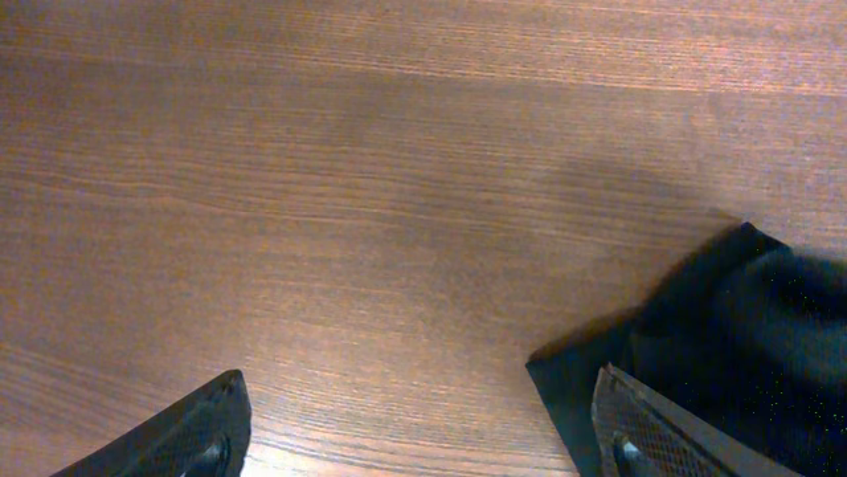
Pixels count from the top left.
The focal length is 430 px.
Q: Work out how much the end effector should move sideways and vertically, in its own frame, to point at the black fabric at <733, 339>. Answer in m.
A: Shift 0.195 m right and 0.102 m down.
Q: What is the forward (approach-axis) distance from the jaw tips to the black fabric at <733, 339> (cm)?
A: Looks like 14.2 cm.
